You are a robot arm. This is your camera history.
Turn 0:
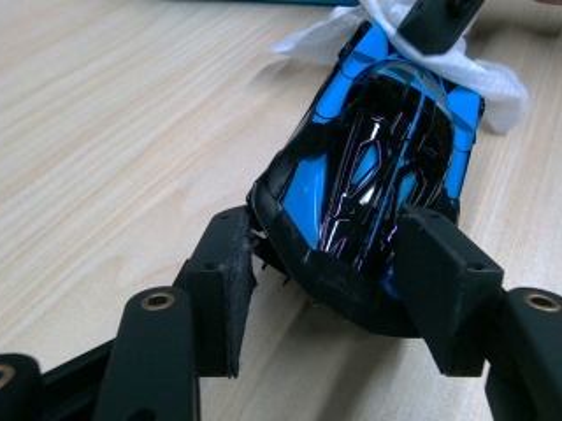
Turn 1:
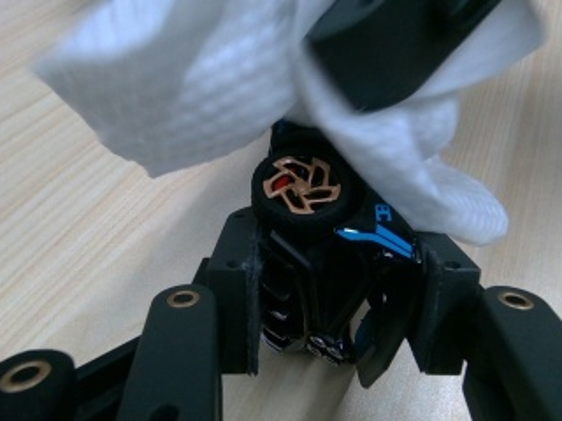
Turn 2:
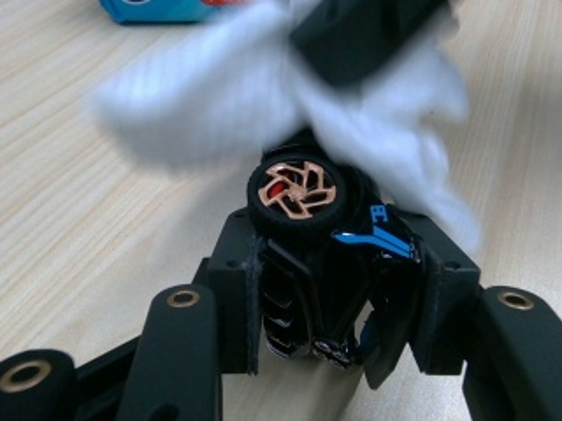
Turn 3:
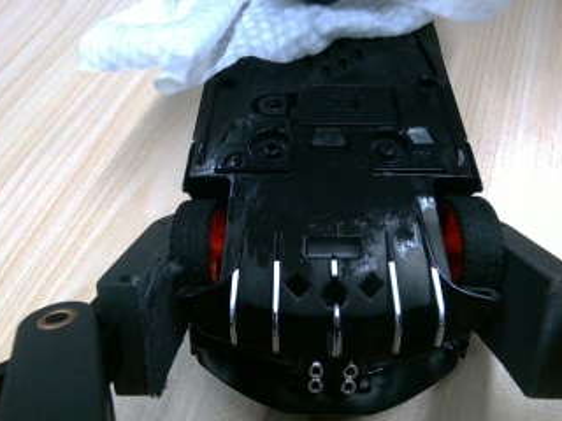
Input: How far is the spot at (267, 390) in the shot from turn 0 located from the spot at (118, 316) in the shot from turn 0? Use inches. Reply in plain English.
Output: The spot at (267, 390) in the shot from turn 0 and the spot at (118, 316) in the shot from turn 0 are 2.2 in apart.
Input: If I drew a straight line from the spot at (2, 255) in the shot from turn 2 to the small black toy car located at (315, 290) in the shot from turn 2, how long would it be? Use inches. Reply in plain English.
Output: The distance separating the spot at (2, 255) in the shot from turn 2 and the small black toy car located at (315, 290) in the shot from turn 2 is roughly 5.4 in.
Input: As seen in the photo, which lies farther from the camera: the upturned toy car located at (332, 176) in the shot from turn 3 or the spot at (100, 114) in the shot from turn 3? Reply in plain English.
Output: Seen from the camera, of the upturned toy car located at (332, 176) in the shot from turn 3 and the spot at (100, 114) in the shot from turn 3 the further one is the spot at (100, 114) in the shot from turn 3.
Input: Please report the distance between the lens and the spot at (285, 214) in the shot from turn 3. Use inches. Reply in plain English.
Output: Relative to the camera, the spot at (285, 214) in the shot from turn 3 sits at a depth of 2.9 in.
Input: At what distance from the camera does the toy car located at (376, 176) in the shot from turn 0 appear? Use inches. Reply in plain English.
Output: The toy car located at (376, 176) in the shot from turn 0 has a depth from the camera of 4.1 in.
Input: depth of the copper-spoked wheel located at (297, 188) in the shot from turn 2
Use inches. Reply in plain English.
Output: The camera sees the copper-spoked wheel located at (297, 188) in the shot from turn 2 at a depth of 3.0 in.
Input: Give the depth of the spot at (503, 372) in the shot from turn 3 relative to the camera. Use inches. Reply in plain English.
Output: The spot at (503, 372) in the shot from turn 3 lies at roughly 3.7 in from the camera.
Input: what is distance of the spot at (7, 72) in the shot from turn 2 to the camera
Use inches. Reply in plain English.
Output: The distance between the lens and the spot at (7, 72) in the shot from turn 2 is 8.9 in.
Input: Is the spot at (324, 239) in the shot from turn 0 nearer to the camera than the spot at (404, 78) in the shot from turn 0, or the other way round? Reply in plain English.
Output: Between the spot at (404, 78) in the shot from turn 0 and the spot at (324, 239) in the shot from turn 0, the one that comes first in depth is the spot at (324, 239) in the shot from turn 0.
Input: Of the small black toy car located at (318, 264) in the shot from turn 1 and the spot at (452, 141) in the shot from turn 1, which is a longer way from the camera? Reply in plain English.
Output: Comparing how far the small black toy car located at (318, 264) in the shot from turn 1 and the spot at (452, 141) in the shot from turn 1 are from the camera, the farther is the spot at (452, 141) in the shot from turn 1.
